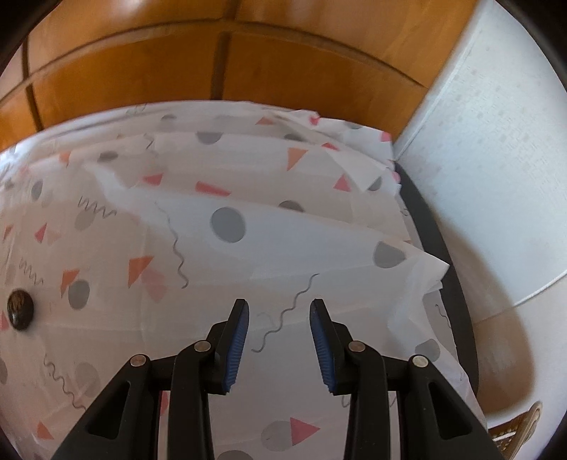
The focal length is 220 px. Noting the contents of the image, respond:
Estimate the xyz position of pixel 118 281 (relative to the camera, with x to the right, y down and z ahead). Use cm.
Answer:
(-14.3, 3.1, 15.4)

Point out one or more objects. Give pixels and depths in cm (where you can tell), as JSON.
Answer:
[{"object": "white wall", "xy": [496, 177]}, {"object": "patterned tablecloth", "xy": [227, 254], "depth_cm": 18.6}]

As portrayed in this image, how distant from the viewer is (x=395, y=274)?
17.2 cm

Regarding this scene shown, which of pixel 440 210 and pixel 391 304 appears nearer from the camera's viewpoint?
pixel 391 304

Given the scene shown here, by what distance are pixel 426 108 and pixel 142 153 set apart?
20.40 inches

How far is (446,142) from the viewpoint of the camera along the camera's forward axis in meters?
0.293

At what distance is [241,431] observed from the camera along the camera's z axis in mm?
121

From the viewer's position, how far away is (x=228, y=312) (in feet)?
0.552

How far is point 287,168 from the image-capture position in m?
0.251

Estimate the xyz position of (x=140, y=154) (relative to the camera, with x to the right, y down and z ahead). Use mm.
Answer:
(-163, -108, 202)

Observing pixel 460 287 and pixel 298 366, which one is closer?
pixel 298 366

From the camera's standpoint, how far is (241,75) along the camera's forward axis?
0.841 ft

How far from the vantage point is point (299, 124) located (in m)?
0.291

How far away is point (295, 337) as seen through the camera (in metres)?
0.169

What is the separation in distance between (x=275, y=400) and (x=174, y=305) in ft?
0.368

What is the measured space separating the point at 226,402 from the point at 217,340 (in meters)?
0.096

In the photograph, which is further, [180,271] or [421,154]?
[421,154]

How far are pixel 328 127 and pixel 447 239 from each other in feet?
0.963
